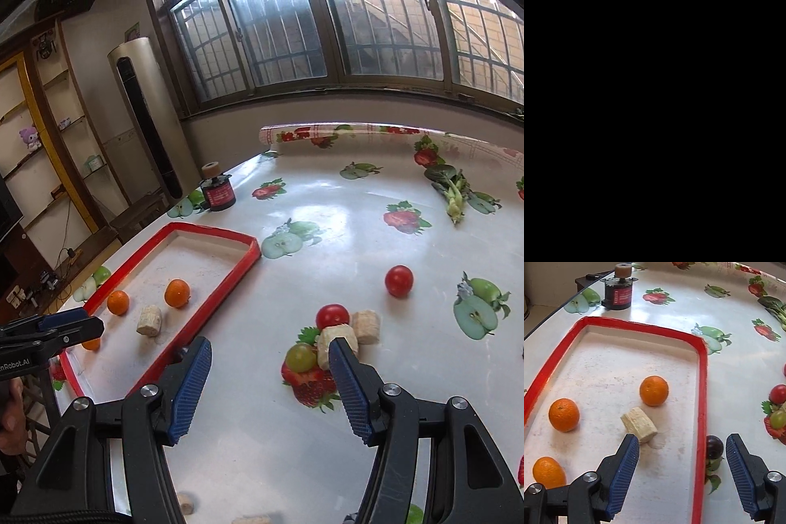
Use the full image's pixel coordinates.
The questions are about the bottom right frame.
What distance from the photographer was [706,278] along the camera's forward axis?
541 mm

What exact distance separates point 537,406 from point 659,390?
0.155m

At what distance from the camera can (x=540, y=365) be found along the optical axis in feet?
0.858

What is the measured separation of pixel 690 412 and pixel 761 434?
10.2cm

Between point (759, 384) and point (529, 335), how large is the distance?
1.271 ft

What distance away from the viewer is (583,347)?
29.3 cm

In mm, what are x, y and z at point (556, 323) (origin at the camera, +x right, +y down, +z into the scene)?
(-178, -119, 304)

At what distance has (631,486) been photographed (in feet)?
0.600

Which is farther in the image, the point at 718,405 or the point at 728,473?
the point at 718,405

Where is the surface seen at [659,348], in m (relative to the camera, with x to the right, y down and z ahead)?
(0.007, -0.070, 0.309)

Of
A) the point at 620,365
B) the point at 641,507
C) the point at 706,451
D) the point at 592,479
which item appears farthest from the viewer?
the point at 620,365

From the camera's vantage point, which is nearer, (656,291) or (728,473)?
(728,473)

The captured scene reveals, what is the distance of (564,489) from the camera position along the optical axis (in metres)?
0.074

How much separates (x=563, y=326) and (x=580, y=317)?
1.69 inches

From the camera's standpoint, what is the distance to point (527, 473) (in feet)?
0.564

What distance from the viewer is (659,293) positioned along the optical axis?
44.0 centimetres

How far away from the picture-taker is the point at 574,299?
0.344 metres
